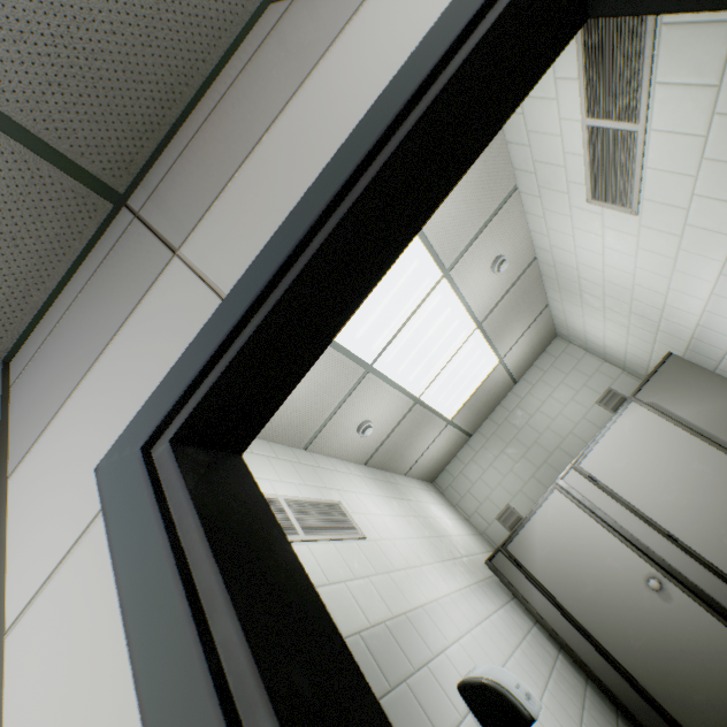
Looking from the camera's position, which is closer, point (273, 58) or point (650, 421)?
point (273, 58)

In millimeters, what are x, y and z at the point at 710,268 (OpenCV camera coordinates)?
(2206, -604, 2340)

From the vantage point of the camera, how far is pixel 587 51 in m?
1.72

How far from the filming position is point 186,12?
1.33 metres

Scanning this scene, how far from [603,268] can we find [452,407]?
2.14m

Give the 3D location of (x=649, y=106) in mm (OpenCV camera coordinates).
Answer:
(1367, -1230, 1757)

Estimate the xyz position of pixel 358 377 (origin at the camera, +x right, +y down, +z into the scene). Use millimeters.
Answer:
(-44, 120, 3069)

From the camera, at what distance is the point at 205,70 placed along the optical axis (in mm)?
1445

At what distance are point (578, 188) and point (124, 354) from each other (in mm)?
2873

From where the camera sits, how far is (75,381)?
1.16 m

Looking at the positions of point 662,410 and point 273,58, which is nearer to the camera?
point 273,58

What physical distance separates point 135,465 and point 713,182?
2738mm

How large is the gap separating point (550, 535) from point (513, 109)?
3.70 metres

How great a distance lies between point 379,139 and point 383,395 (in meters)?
2.81

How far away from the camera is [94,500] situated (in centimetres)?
85

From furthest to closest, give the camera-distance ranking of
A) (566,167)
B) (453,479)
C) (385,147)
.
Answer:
1. (453,479)
2. (566,167)
3. (385,147)

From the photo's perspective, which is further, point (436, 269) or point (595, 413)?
point (595, 413)

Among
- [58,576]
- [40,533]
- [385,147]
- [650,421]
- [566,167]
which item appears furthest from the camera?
[650,421]

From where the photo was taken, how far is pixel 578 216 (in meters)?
2.79

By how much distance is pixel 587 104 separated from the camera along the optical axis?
195 cm

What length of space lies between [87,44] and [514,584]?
4.60m

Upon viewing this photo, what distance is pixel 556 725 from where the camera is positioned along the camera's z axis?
221 centimetres

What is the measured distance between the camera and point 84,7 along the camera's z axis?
119cm
